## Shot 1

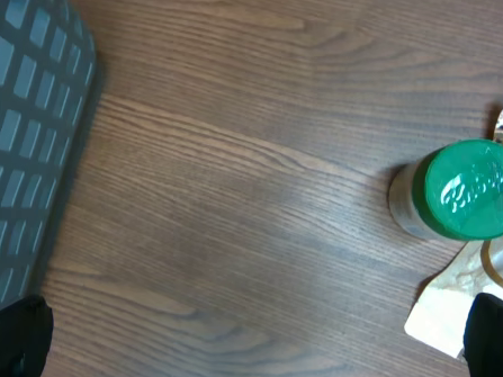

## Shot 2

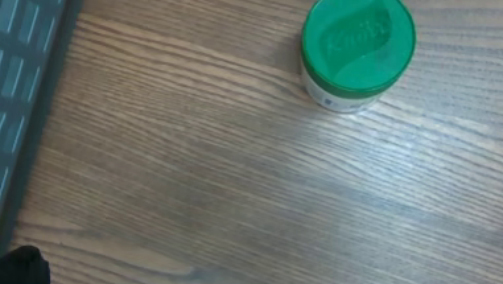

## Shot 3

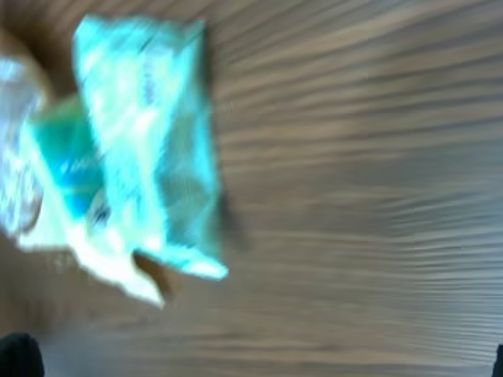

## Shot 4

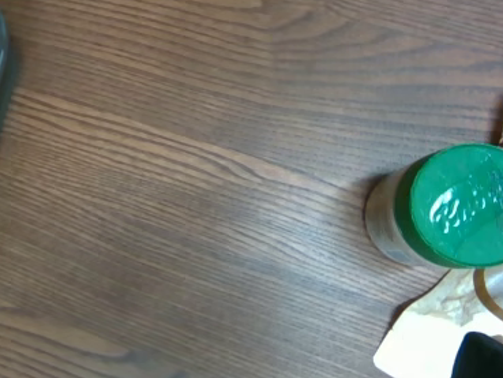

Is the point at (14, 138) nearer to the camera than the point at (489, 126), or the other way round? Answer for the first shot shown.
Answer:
the point at (14, 138)
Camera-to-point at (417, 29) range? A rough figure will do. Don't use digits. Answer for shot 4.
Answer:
three hundred fifty-two millimetres
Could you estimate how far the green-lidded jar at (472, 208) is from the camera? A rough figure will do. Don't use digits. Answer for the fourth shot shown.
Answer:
two hundred forty-five millimetres
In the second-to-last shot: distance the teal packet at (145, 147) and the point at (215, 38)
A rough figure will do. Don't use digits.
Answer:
sixty millimetres
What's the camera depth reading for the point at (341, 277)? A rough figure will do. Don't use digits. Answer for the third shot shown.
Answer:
two hundred thirty-six millimetres
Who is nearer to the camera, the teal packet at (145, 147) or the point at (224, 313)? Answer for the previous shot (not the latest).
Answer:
the teal packet at (145, 147)
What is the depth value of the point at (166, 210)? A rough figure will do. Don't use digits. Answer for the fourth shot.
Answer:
three hundred twenty-three millimetres
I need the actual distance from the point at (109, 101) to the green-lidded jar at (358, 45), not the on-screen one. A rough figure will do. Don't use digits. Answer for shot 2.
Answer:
two hundred five millimetres
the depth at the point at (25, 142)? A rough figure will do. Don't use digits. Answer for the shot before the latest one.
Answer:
two hundred forty-seven millimetres
